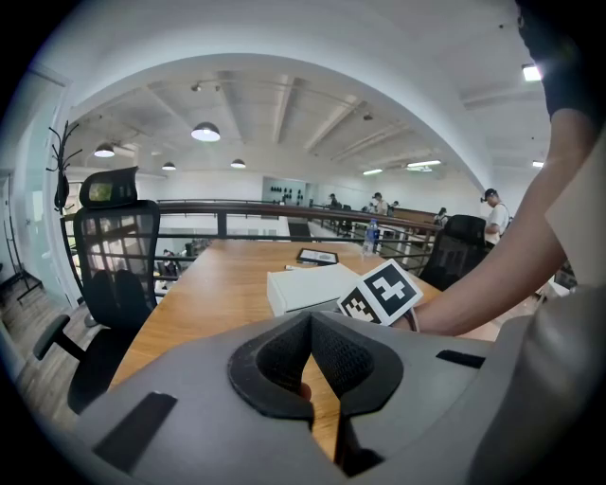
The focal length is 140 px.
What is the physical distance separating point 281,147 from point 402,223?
538.6 cm

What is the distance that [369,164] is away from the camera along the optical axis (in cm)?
532.6

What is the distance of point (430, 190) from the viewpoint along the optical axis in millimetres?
4063

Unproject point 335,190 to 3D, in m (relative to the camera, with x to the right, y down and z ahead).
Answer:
(1.212, -2.173, 5.884)

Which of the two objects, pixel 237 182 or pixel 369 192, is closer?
pixel 237 182

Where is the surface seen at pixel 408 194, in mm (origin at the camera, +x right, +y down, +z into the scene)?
(3876, -1803, 4700)

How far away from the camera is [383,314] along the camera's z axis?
136 millimetres

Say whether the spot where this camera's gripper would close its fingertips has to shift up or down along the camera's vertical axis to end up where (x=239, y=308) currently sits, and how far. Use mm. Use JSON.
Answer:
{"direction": "down", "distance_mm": 116}

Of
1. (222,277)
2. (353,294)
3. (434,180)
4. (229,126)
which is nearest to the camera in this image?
(353,294)

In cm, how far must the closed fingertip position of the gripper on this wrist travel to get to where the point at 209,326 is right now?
29.4

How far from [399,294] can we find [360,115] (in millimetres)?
4420

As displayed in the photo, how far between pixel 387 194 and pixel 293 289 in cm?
636.9

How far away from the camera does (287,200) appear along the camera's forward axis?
593.6 centimetres

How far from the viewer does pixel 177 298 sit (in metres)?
0.295

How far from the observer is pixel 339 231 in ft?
14.295

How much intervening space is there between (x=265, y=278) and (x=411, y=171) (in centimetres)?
639.2

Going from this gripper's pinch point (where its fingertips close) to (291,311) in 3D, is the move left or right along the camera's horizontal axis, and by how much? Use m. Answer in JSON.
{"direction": "left", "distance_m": 0.040}

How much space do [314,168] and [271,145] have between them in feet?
6.469

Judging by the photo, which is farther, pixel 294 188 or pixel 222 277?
pixel 294 188

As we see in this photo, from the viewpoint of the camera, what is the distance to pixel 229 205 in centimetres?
87.7

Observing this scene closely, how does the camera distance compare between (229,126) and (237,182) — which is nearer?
(229,126)

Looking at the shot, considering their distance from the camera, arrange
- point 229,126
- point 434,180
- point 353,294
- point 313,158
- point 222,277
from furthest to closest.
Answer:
point 313,158
point 434,180
point 229,126
point 222,277
point 353,294

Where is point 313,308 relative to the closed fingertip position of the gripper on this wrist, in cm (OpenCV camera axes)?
(0.6, 9.0, 18.2)

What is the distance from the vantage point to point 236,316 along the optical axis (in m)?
0.296

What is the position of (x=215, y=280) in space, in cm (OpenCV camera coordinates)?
(-30.0, 12.8, 41.4)

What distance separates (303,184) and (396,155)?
377.4cm

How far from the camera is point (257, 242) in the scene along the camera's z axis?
84.3cm
